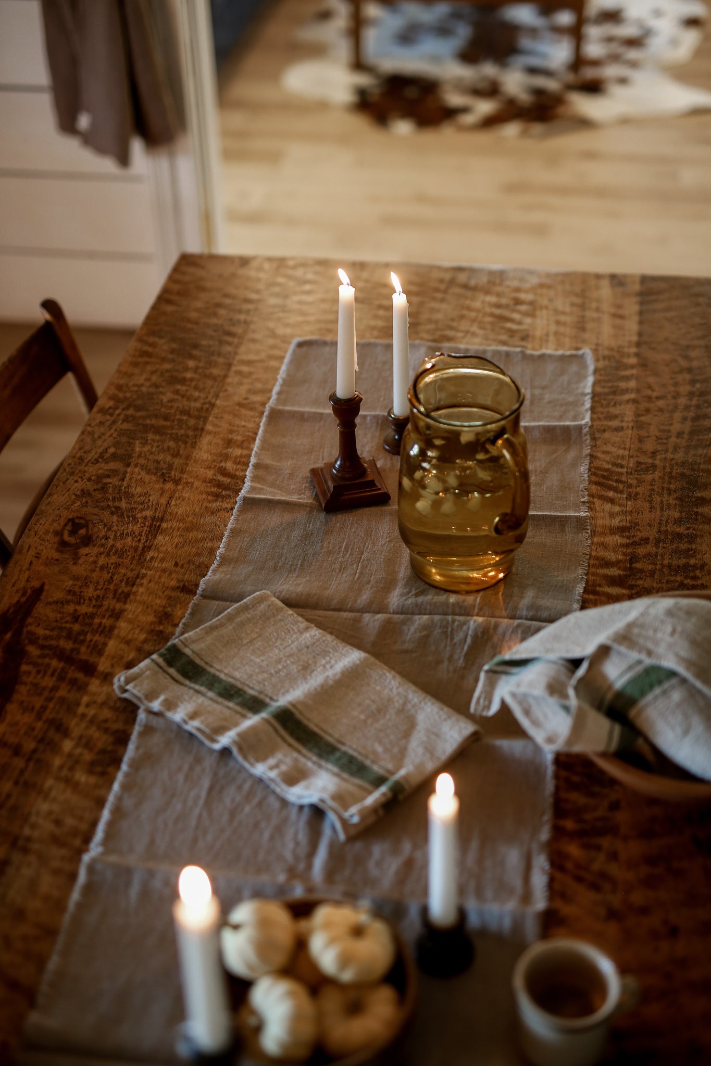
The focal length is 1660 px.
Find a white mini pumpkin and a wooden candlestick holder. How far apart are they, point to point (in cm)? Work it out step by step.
White mini pumpkin: at (351, 943), depth ≈ 121.8 cm
Wooden candlestick holder: at (348, 466), depth ≈ 176.0 cm
Gap in the image plane ≈ 37.4 cm
Depth gap = 176.0 - 121.8 = 54.2 cm
Distance = √(gap in the image plane² + depth gap²) = √(37.4² + 54.2²) = 65.9 cm
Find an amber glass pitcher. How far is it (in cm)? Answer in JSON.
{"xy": [464, 473], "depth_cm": 158.3}
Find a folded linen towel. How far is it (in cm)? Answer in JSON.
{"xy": [300, 710], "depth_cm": 150.1}
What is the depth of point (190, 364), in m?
2.004
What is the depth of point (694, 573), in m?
1.645
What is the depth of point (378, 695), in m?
1.514
